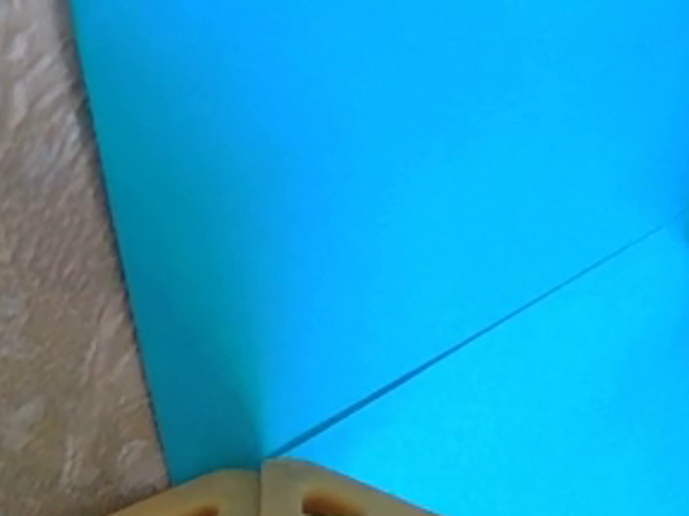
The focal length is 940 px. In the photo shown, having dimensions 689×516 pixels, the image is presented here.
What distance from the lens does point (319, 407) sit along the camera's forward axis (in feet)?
0.318

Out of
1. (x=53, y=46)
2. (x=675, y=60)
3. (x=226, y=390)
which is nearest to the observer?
(x=53, y=46)

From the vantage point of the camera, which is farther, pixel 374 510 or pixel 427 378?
pixel 427 378

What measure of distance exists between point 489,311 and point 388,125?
0.096 feet

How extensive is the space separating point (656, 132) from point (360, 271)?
0.045m

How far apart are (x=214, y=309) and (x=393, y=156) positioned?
2.3 cm

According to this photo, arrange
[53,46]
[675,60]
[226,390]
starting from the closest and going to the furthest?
[53,46]
[226,390]
[675,60]

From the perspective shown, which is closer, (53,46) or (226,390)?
(53,46)

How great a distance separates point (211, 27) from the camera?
0.240ft

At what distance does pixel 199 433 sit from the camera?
0.290 ft

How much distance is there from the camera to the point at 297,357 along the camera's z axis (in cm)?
9.3

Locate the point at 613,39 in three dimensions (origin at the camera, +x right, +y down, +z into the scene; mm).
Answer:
(30, -24, 104)

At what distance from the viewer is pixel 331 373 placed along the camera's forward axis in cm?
9.6

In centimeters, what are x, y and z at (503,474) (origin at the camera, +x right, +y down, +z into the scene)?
(1.9, 2.6, 12.0)

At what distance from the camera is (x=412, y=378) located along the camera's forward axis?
104 millimetres

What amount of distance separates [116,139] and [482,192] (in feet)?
0.142

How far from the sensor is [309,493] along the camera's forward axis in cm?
8.6

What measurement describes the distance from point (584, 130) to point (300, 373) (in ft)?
0.140

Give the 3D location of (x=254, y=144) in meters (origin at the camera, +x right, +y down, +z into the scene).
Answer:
(-0.008, -0.010, 0.080)

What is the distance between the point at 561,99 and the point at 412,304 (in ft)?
0.090

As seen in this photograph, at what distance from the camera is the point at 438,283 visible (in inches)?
3.99

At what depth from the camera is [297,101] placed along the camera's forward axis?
8.1cm
